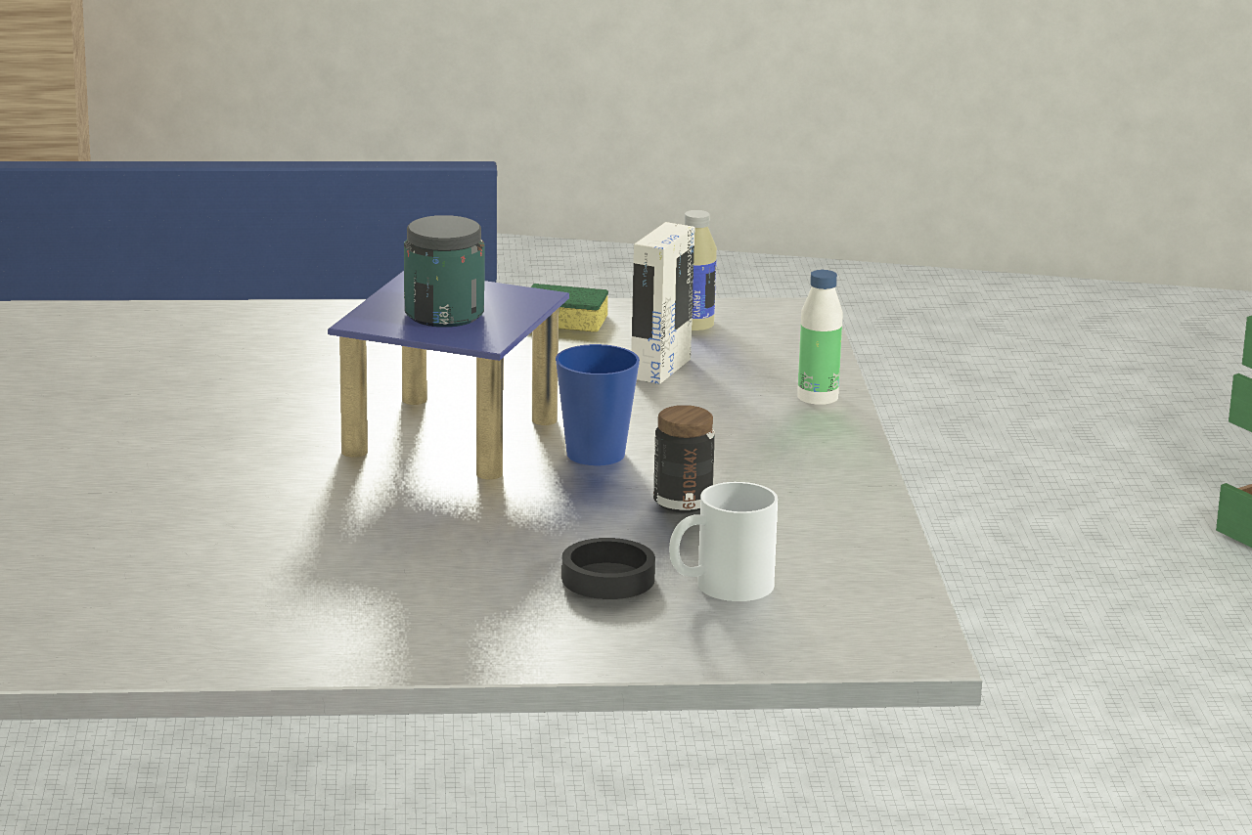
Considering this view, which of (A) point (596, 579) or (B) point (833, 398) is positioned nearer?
(A) point (596, 579)

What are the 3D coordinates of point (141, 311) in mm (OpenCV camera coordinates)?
(-596, -130, 3622)

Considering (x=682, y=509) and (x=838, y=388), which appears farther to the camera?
(x=838, y=388)

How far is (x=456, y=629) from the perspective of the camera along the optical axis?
283.4 cm

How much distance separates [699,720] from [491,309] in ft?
3.094

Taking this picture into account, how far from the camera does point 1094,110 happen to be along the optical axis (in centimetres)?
552.7

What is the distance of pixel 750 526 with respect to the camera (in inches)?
113.14

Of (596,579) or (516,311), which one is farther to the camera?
(516,311)

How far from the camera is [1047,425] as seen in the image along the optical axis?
496.0 centimetres

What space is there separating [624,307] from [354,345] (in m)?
0.586

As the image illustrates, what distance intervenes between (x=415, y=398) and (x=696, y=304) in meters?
0.417

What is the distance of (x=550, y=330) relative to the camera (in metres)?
3.270

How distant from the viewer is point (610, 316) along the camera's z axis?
143.37 inches

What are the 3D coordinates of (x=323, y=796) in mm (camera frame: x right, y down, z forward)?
(-386, 483, 3757)

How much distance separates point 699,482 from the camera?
3083 mm

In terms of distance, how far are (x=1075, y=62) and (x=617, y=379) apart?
2.562 meters

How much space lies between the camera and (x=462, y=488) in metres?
3.144

